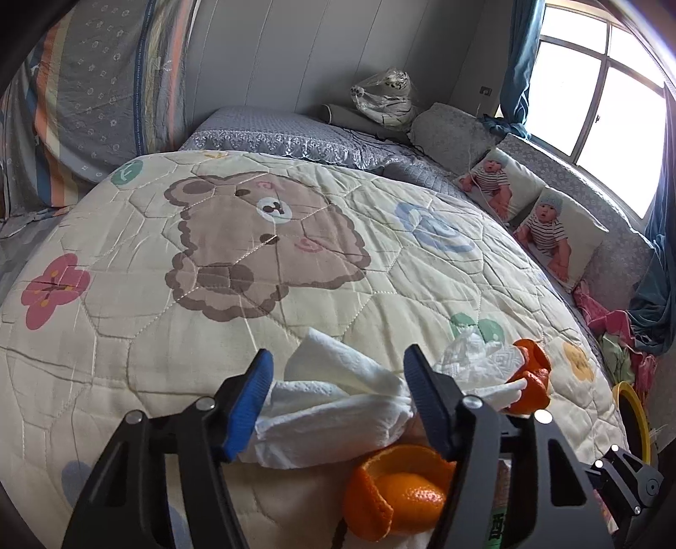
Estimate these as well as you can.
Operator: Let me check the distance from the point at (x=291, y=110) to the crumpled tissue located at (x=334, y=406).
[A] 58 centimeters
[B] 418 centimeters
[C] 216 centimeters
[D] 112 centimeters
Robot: C
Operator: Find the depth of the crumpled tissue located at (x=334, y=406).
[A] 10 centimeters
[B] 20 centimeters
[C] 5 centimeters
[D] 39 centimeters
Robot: A
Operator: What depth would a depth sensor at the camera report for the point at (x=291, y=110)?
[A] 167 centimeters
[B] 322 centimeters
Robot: A
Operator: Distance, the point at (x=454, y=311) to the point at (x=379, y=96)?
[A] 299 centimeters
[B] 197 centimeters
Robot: B
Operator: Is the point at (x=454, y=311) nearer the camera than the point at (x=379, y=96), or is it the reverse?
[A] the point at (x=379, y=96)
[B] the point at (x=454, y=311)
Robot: B
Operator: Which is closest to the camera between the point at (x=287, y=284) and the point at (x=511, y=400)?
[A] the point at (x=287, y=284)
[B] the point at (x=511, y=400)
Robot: B
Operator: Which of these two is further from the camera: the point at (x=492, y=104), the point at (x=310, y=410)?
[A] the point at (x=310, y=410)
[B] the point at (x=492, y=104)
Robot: B
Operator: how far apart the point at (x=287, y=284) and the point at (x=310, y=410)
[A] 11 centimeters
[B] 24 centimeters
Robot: A
